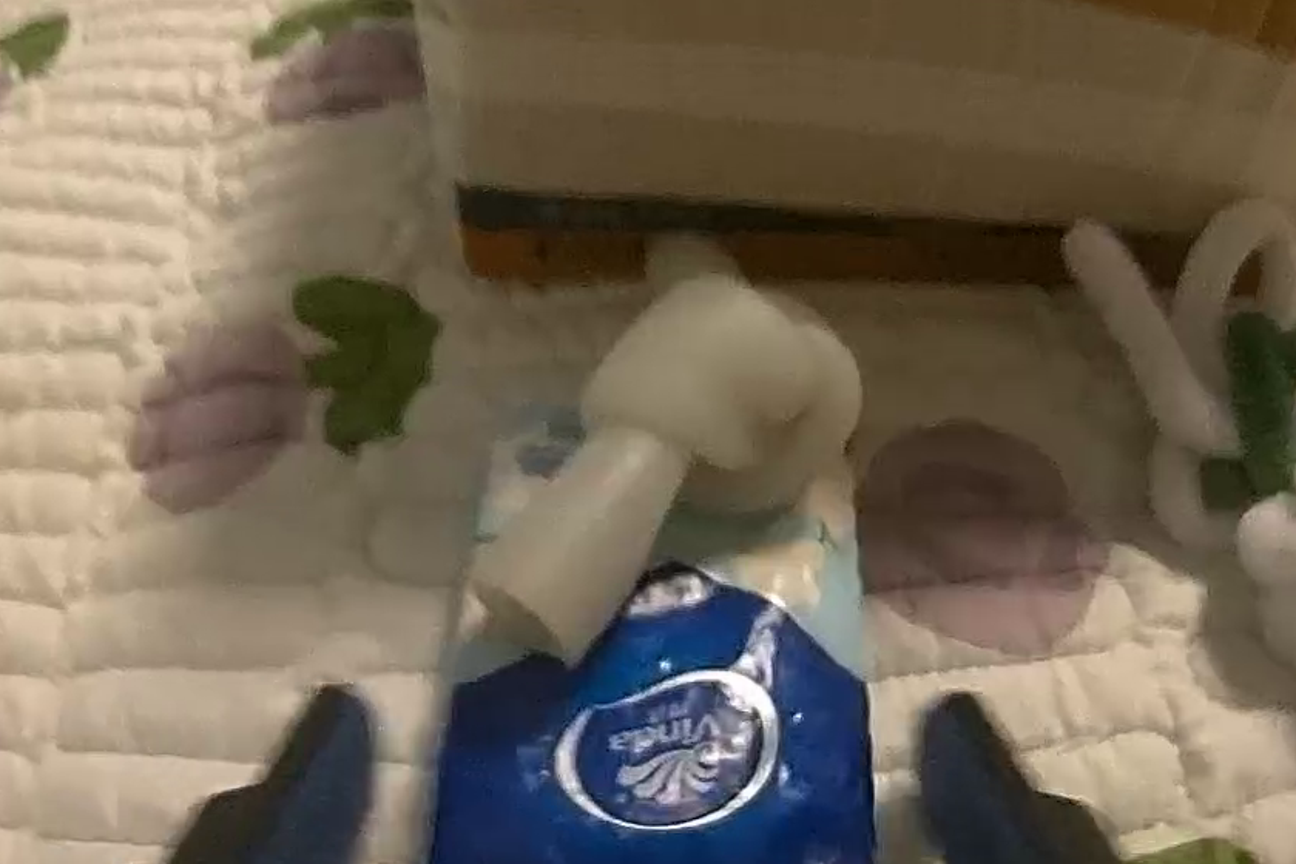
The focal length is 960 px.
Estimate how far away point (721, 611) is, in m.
0.116
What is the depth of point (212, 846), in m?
0.079
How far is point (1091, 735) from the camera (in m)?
0.124
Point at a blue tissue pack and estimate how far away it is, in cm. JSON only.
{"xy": [670, 798], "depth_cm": 10.2}
